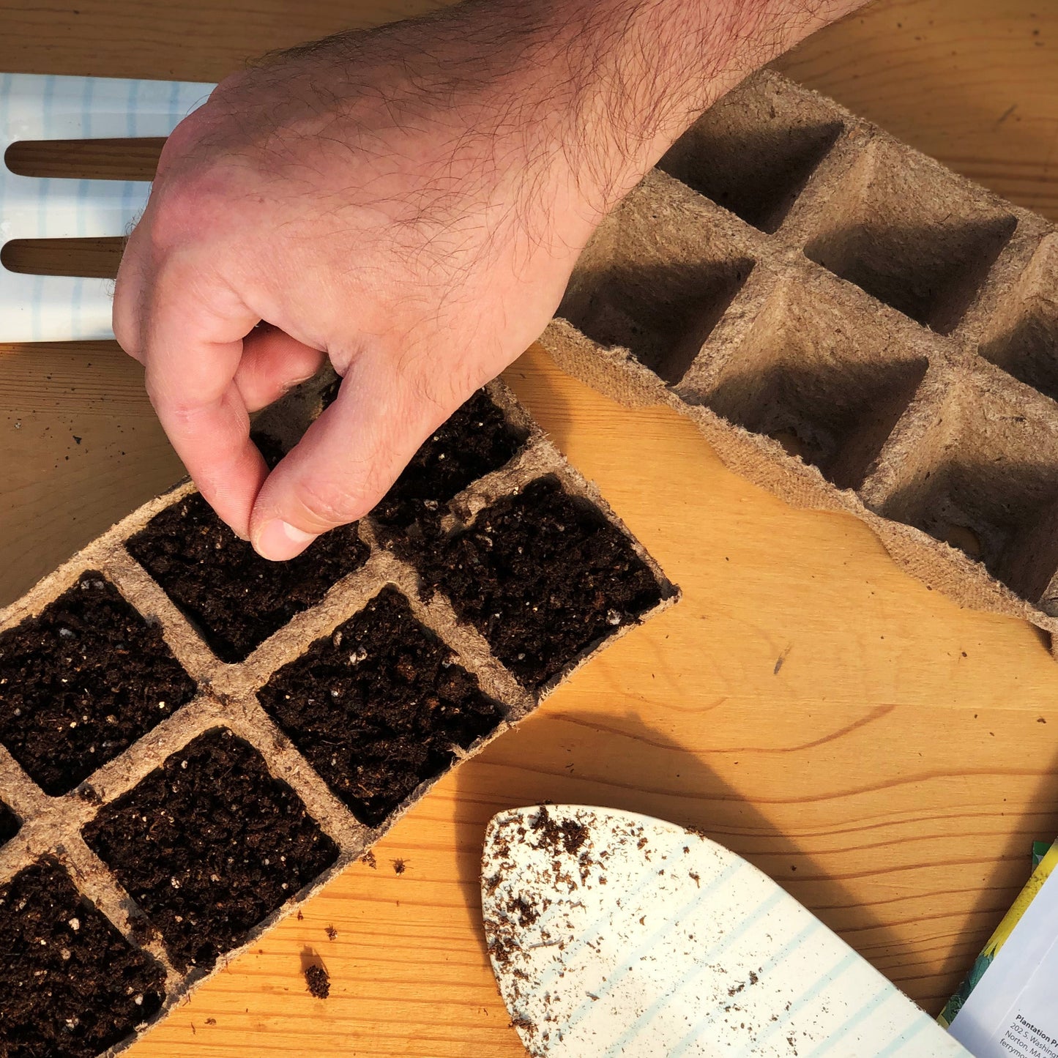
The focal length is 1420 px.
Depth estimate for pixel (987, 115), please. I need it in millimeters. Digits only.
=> 396
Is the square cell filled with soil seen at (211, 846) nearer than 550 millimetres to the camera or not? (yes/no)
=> Yes.
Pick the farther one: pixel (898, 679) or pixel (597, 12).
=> pixel (898, 679)
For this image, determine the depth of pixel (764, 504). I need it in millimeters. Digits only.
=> 378
